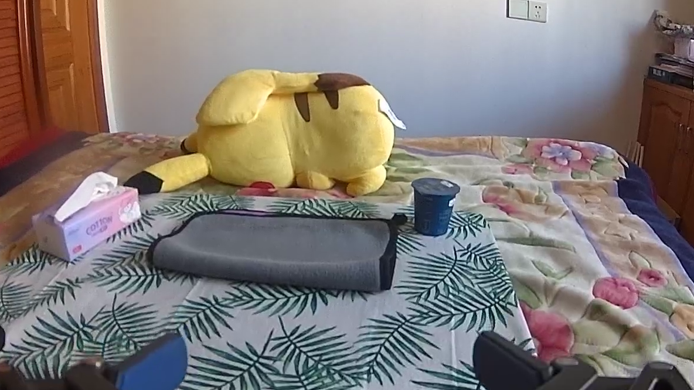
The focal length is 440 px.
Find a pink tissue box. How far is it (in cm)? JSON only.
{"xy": [67, 239], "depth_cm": 50.3}
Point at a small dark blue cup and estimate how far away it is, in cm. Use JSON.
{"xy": [435, 197], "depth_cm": 56.8}
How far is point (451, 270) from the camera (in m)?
0.513
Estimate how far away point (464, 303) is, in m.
0.454
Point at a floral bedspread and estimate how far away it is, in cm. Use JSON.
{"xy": [601, 289], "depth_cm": 49.6}
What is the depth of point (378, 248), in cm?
54.2
